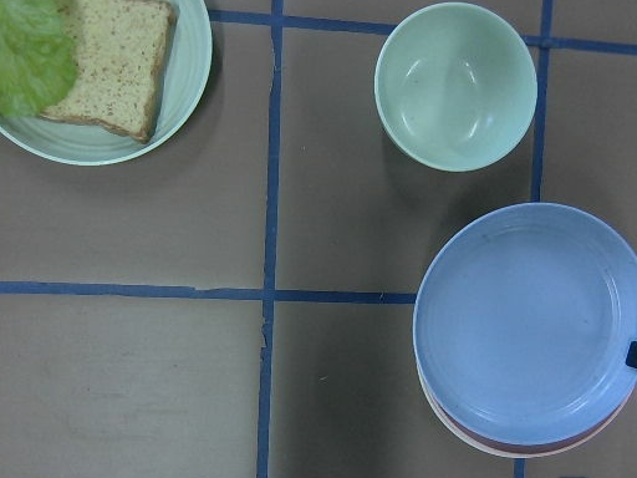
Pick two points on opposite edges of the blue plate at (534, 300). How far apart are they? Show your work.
Actual size ~ 21.4 cm
Edges: (491, 440), (571, 208)
Size in pixels = sqrt((571 - 491)**2 + (440 - 208)**2) = 245 px
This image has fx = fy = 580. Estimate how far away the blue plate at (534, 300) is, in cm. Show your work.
Depth = focal length * actual size / size in pixels = 580 * 21.4 / 245 = 50.7 cm
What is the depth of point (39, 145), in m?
0.48
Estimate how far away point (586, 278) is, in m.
0.52
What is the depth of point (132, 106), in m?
0.48
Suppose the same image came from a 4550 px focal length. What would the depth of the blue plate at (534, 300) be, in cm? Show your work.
Depth = focal length * actual size / size in pixels = 4550 * 21.4 / 245 = 397.4 cm
